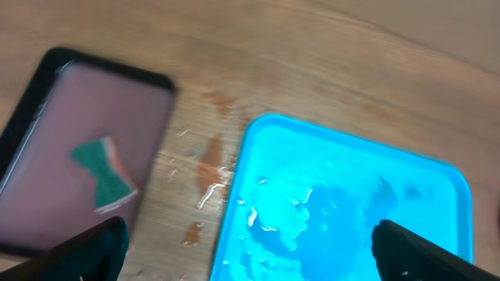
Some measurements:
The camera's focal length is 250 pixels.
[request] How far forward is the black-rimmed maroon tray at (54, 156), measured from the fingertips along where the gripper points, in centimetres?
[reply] 22.8 centimetres
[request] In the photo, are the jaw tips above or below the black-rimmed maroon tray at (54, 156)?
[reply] below
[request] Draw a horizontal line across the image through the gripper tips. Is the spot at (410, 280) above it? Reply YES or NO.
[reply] NO
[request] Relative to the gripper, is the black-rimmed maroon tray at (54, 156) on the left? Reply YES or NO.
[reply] YES
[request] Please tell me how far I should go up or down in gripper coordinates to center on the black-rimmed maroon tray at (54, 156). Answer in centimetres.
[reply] down 9.7 centimetres
